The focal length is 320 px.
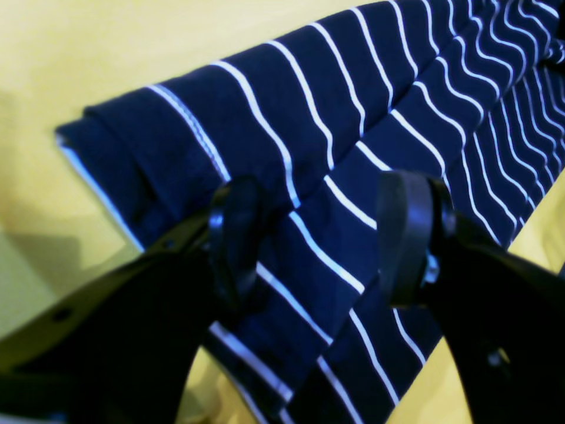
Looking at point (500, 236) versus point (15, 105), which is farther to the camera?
point (500, 236)

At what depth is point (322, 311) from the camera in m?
0.138

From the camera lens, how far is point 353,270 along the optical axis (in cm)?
14.3

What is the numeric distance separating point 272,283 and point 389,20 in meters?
0.150

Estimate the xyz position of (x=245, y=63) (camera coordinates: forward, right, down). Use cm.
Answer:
(12.6, -1.3, -5.6)

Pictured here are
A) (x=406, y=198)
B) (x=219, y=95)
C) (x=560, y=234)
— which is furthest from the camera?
(x=560, y=234)

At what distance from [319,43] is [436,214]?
0.102 meters

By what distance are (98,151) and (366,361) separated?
14.3cm

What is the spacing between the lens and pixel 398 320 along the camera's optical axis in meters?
0.167

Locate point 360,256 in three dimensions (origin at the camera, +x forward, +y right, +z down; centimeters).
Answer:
(14.5, 3.6, 2.1)

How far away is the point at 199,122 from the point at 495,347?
0.351 ft

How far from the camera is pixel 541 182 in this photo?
0.823 ft

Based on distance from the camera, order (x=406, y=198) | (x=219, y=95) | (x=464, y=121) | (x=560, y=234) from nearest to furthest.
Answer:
1. (x=406, y=198)
2. (x=219, y=95)
3. (x=464, y=121)
4. (x=560, y=234)

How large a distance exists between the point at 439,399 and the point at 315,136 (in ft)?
0.639

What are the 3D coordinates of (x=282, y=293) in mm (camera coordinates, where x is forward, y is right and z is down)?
(134, 0, 34)

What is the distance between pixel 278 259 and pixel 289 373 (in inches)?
1.80

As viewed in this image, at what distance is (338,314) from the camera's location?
139mm

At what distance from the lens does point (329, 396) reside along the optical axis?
147 mm

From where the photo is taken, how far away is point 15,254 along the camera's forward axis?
108 millimetres

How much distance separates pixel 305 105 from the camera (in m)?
0.139

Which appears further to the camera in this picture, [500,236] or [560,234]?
[560,234]

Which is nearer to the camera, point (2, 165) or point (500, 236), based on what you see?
point (2, 165)

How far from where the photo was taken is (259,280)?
13.2 cm
